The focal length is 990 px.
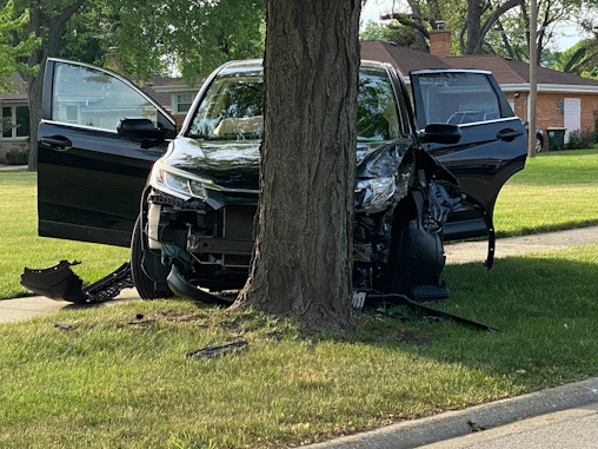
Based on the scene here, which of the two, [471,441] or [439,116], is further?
[439,116]

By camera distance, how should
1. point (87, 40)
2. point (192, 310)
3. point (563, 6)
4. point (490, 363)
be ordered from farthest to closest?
1. point (563, 6)
2. point (87, 40)
3. point (192, 310)
4. point (490, 363)

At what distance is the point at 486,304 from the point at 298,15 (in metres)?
2.81

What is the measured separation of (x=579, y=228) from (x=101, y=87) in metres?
7.83

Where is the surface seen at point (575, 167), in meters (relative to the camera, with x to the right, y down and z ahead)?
(8.24, -1.69, 29.51)

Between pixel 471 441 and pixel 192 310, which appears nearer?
pixel 471 441

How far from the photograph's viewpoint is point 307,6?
6453 millimetres

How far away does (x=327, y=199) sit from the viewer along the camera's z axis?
6529 mm

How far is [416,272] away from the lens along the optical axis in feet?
24.3

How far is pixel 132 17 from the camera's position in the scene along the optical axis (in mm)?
39878

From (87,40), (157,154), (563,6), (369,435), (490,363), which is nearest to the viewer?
(369,435)

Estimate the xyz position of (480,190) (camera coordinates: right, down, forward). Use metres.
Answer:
(1.71, -0.32, 9.32)

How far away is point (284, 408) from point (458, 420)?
876 mm

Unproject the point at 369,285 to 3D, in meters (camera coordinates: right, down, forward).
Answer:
(0.52, 0.45, 7.34)

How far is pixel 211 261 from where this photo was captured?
7.11 metres

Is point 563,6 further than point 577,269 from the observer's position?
Yes

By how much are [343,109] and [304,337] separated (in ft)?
4.96

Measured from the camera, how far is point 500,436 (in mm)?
4873

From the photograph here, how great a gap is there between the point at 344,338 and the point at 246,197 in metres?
1.30

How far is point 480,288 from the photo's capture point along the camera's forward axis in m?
8.65

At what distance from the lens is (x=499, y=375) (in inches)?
221

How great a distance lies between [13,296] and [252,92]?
2842mm

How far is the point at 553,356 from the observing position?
6.03 metres
